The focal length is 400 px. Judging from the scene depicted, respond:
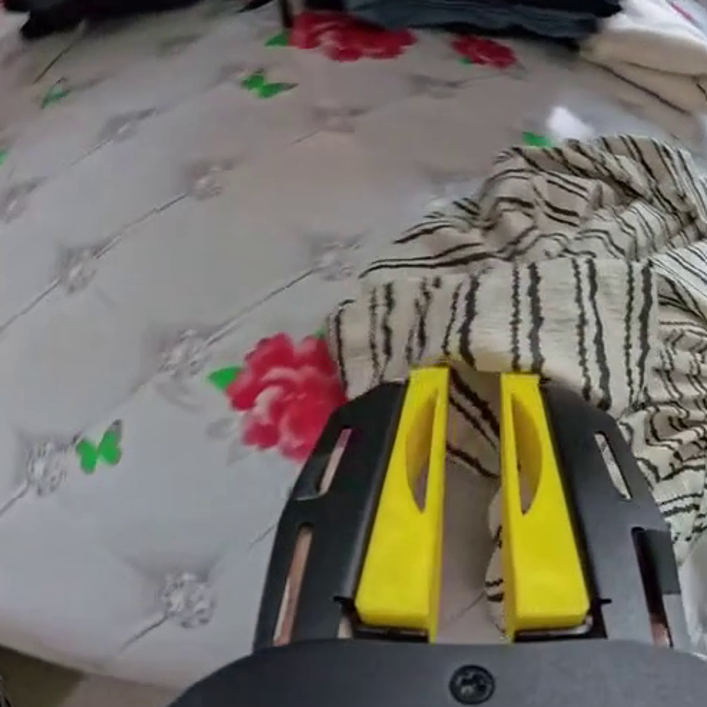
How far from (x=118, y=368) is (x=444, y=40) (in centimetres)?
49.1

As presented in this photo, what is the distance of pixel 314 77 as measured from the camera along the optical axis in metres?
0.365

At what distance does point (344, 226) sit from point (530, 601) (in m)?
0.285

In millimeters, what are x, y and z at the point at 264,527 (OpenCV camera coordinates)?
(-57, 100, 228)

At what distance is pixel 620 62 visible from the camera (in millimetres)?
405

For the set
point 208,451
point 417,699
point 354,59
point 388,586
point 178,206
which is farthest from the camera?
point 354,59

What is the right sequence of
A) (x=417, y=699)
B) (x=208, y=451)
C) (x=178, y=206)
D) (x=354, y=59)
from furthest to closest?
(x=354, y=59), (x=178, y=206), (x=208, y=451), (x=417, y=699)

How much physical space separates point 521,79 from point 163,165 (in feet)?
1.319

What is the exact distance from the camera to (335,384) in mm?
262

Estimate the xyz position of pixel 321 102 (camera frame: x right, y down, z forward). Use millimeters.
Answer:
(-44, -236, 351)

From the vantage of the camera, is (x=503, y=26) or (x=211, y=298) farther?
(x=503, y=26)

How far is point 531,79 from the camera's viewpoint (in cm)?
39.9

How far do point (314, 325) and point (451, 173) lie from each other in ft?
0.602

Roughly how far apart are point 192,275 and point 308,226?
0.299 feet

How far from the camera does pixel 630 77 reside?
0.424 metres

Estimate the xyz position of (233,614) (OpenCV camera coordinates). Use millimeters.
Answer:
(-80, 147, 208)

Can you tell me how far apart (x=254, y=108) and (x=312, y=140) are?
0.249ft

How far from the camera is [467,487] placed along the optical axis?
0.761ft

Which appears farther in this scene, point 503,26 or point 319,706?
point 503,26

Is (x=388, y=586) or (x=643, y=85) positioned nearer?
(x=388, y=586)

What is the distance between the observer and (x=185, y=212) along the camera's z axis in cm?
30.2

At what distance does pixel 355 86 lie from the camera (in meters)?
0.363

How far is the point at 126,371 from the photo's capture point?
0.259 m
